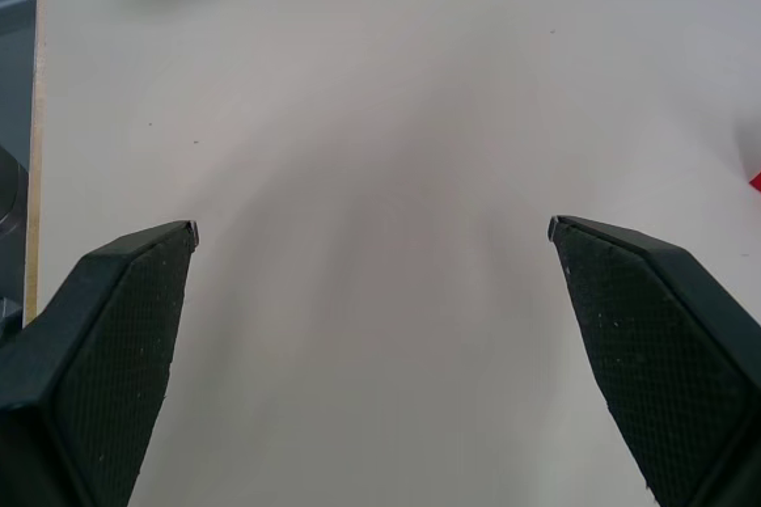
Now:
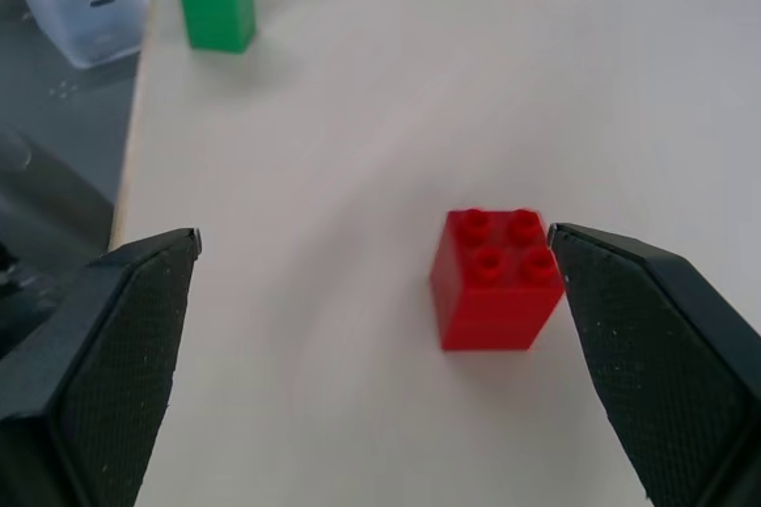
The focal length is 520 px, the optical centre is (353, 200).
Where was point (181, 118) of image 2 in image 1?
[98, 31]
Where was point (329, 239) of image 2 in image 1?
[284, 151]
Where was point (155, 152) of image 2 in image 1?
[71, 67]
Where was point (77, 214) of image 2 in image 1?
out of view
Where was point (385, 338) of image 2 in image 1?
[356, 247]
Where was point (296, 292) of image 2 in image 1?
[254, 206]
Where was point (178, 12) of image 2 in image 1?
out of view
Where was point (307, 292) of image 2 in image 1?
[266, 206]
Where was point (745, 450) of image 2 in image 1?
on the gripper
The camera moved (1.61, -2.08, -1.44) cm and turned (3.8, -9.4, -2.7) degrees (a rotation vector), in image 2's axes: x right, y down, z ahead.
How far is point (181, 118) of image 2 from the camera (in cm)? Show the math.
Match in image 1: (98, 31)
Lens distortion: small
Without the rotation = (98, 31) rotated by (-3.8, 9.4, 2.7) degrees = (207, 69)
Shift in y = 69 − 118 = -49 px
Pixels from centre = 69 − 200 = -131 px
Depth = (focal length × move down − pixels from centre × move ahead) ÷ shift = (520 × (-2.08) − (-131) × (-1.44)) ÷ (-49) = (-1081.6 − 188.64) ÷ (-49) = -1270.24 ÷ (-49) = 25.9 cm
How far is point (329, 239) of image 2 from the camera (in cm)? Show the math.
Match in image 1: (284, 151)
Lens distortion: small
Without the rotation = (284, 151) rotated by (-3.8, 9.4, 2.7) degrees = (371, 185)
Shift in y = 185 − 239 = -54 px
Pixels from centre = 185 − 200 = -15 px
Depth = (focal length × move down − pixels from centre × move ahead) ÷ shift = (520 × (-2.08) − (-15) × (-1.44)) ÷ (-54) = (-1081.6 − 21.6) ÷ (-54) = -1103.2 ÷ (-54) = 20.4 cm
